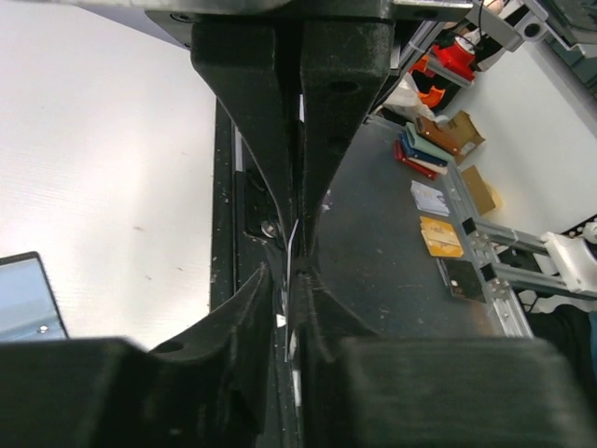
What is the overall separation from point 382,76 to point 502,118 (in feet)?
9.399

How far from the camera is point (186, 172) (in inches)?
19.64

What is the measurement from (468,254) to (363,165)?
0.915 ft

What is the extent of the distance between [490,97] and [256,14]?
2.998 m

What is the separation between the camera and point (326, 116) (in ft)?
0.361

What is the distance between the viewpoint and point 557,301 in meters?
0.930

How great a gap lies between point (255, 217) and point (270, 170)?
0.375 m

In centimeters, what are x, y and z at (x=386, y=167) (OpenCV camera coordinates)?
(17.9, -12.7, 76.2)

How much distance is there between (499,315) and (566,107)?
2.102 metres

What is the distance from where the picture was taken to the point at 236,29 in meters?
0.087

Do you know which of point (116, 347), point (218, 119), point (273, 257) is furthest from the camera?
point (218, 119)

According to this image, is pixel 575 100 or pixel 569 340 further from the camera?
pixel 575 100

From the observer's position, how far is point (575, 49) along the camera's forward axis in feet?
1.601

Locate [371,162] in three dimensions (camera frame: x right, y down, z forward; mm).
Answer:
(144, -134, 744)

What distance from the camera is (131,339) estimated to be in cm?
35.5

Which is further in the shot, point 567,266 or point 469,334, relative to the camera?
point 567,266

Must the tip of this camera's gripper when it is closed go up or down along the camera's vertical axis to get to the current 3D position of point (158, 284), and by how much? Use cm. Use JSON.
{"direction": "down", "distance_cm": 4.2}

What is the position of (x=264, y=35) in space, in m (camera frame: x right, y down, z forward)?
(-0.009, -0.046, 0.087)

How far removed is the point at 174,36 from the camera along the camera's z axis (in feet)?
0.339

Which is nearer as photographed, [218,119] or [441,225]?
[218,119]

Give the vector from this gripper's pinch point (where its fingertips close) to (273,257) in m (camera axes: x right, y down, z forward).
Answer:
(-0.030, 0.020, 0.347)

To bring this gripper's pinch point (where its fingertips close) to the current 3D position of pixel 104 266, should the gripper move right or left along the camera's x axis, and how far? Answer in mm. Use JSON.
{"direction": "left", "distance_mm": 199}

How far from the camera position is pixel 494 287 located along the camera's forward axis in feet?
2.335

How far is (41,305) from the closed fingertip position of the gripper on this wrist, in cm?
29.8

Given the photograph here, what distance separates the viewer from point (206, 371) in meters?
0.045

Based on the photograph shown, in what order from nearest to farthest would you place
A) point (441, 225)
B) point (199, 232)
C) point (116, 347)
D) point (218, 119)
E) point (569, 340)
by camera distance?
point (116, 347)
point (199, 232)
point (218, 119)
point (441, 225)
point (569, 340)

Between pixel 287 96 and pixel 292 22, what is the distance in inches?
0.90
